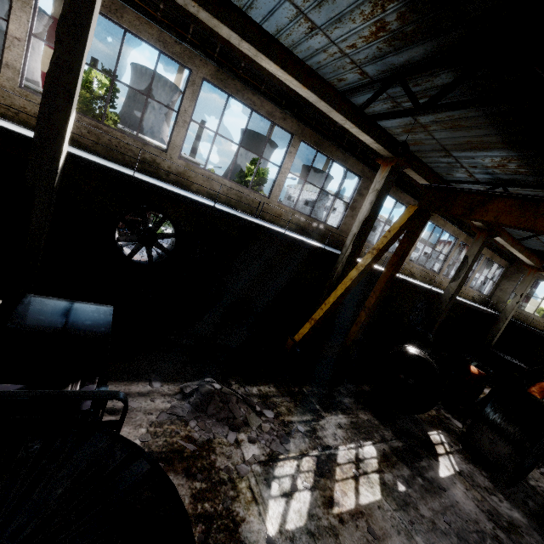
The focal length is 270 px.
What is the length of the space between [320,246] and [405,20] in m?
6.22

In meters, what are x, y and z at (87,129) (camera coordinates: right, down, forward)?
(-5.33, -4.12, 7.88)

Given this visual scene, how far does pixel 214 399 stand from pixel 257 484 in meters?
1.85

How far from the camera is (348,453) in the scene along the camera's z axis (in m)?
6.50

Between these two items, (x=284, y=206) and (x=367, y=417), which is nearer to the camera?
(x=367, y=417)

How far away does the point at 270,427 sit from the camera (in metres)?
6.30

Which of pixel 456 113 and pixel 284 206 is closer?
pixel 456 113

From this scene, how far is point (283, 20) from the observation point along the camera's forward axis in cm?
768

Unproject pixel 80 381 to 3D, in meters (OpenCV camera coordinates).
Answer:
(-2.76, 1.57, 3.92)

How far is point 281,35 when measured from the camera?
8289mm

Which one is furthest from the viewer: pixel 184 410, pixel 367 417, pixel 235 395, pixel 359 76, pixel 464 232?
pixel 464 232

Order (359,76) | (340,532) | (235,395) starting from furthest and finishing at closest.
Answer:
(359,76)
(235,395)
(340,532)

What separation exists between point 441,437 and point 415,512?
405 cm

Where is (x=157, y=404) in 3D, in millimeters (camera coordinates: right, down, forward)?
(-2387, 2760, 5680)

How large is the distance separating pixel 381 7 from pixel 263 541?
10494 millimetres

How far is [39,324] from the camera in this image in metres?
3.11

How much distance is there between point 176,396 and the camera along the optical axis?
6.05 metres

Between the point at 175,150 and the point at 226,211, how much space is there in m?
3.11

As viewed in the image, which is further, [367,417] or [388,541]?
[367,417]

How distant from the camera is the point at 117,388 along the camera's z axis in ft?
18.5

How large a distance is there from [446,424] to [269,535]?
28.0 ft

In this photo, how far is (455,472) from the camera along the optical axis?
7410 millimetres

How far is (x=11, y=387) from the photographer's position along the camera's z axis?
3.63 metres
